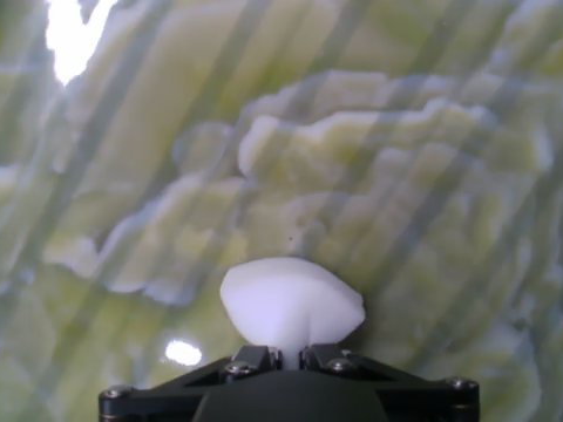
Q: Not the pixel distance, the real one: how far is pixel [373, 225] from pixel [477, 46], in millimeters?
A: approximately 96 mm
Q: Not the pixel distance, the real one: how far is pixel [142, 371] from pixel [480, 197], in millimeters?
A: approximately 196 mm
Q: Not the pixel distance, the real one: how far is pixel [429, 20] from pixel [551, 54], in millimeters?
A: approximately 57 mm
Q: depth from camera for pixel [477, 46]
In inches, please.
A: approximately 9.4 in
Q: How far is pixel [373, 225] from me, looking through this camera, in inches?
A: approximately 10.2 in
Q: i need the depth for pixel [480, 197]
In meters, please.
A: approximately 0.252 m
